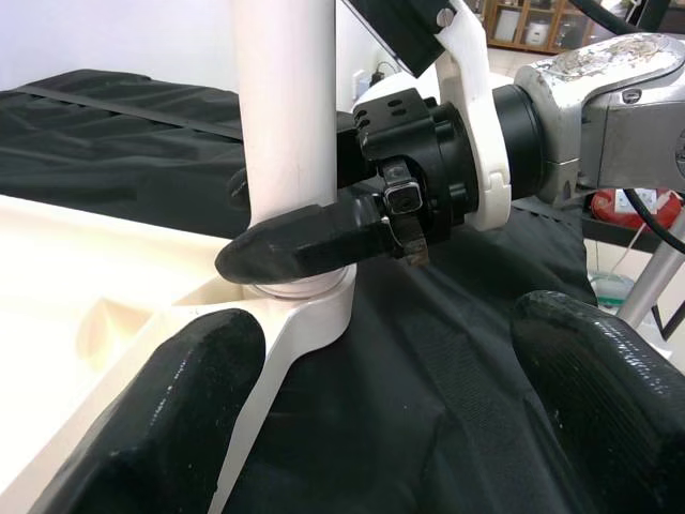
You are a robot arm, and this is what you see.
Checking: how far is the spot at pixel (404, 459) from the spot at pixel (492, 120)? In cm, please. Round it.
about 13 centimetres
How long would a straight line from the spot at pixel (573, 148) to the spot at pixel (557, 299) be? In cm, please. Round it.
about 9 centimetres
How far away does the spot at pixel (566, 489) sit from the point where this was shot? In cm, please. Round it.
about 16 centimetres
Tell me the distance between the camera and the spot at pixel (573, 148). In cm, please. Round it.
about 16 centimetres
closer to camera: the spot at pixel (567, 403) or the spot at pixel (492, 120)?
the spot at pixel (567, 403)
The spot at pixel (606, 389) vs the spot at pixel (404, 459): is the first one farther from the camera? Answer yes or no.
no
Report the depth value at the spot at pixel (557, 299). In cm, please. Round it.
about 9 centimetres
Between the spot at pixel (566, 489) and the spot at pixel (606, 389), how far is it? In cm, please. Round it.
about 13 centimetres
